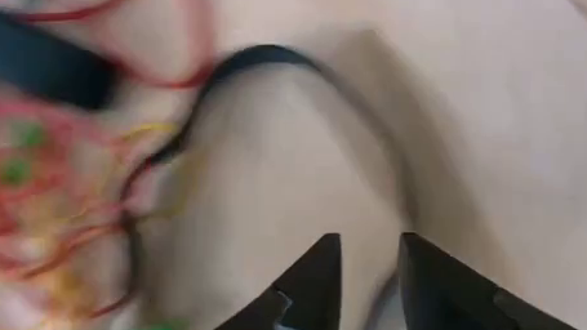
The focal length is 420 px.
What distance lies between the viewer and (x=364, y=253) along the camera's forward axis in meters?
0.130

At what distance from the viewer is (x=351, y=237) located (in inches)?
5.16

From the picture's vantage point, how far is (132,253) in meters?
0.148

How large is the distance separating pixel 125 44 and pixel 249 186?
0.064 meters

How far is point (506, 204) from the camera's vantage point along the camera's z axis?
0.394 ft

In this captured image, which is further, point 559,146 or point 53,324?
point 53,324

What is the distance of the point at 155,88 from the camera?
0.147 metres

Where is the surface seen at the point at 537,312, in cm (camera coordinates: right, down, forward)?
(3.9, 2.3, 6.1)

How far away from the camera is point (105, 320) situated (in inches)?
5.92

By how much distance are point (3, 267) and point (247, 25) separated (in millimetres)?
123

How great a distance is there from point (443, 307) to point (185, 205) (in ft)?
0.319

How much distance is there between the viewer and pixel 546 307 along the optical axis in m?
0.117

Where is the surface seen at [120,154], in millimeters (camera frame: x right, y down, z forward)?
(-58, -4, 149)

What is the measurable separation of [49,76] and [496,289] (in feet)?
0.444

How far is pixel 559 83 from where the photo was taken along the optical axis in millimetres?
117

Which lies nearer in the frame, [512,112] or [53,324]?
[512,112]

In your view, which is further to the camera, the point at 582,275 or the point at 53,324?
the point at 53,324
